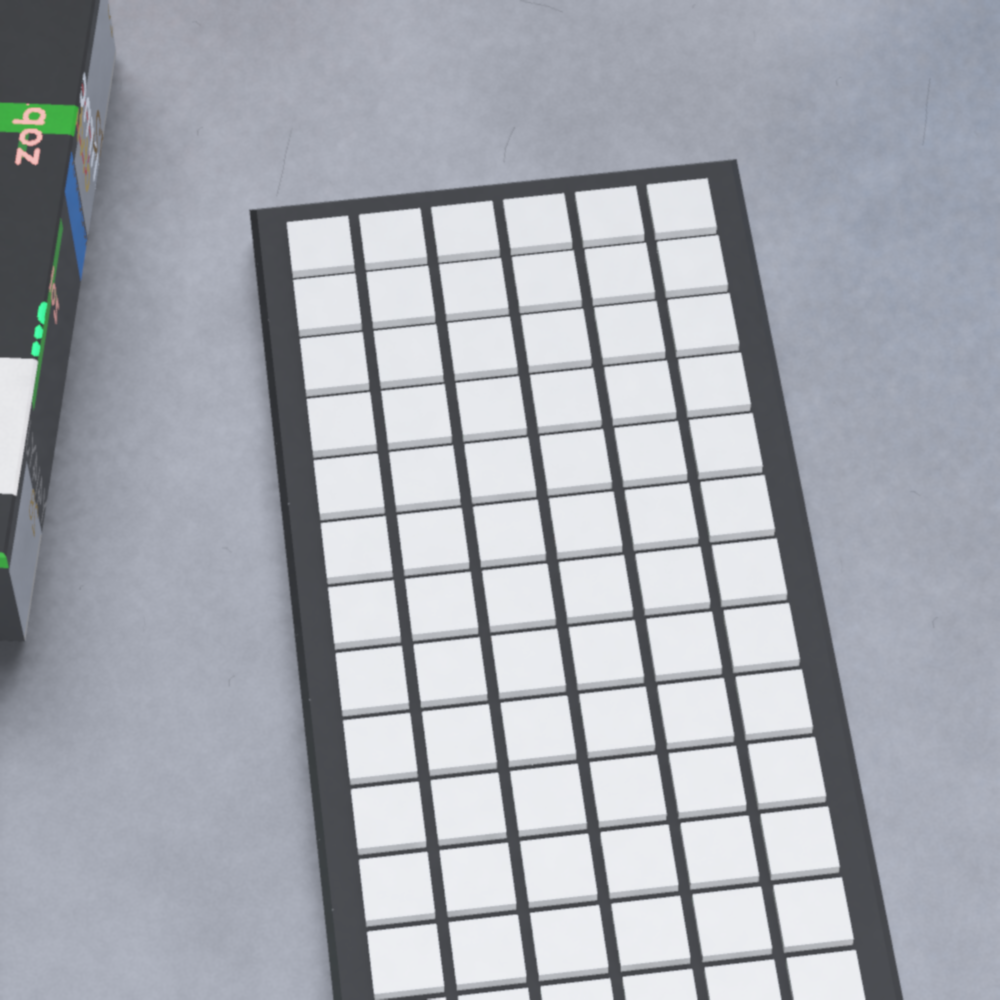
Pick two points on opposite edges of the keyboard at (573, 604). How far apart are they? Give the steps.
Actual span ≈ 13.0 cm
Edge pixels: (294, 634), (819, 578)
Span in the image = √((819 - 294)² + (634 - 578)²) = 528 px
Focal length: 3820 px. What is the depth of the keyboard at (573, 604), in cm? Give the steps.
Depth = focal length · actual span / span in the image = 3820 · 13.0 / 528 = 94.1 cm
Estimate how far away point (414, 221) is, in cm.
99.9
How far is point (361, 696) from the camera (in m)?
0.919
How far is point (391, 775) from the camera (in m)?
0.907
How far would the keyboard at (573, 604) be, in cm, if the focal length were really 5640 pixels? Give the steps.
Depth = focal length · actual span / span in the image = 5640 · 13.0 / 528 = 138.9 cm
